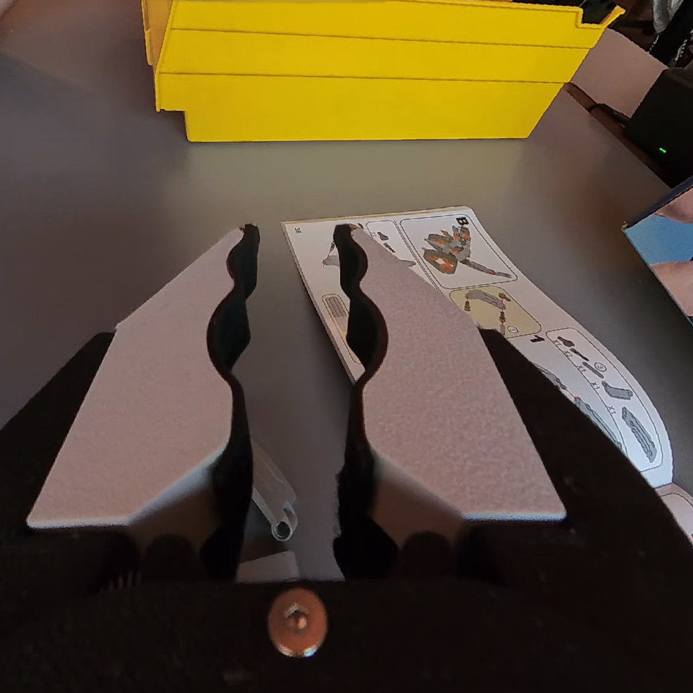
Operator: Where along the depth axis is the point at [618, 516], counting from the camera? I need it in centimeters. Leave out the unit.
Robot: 7.1
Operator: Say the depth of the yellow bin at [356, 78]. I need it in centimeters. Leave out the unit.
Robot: 29.3
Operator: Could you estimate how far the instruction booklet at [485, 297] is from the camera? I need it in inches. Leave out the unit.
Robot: 10.6
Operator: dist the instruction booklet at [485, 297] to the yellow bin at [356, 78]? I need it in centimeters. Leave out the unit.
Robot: 15.7
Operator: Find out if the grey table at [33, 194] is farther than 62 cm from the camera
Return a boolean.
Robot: False
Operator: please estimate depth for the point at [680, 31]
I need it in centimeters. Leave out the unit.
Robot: 189.2
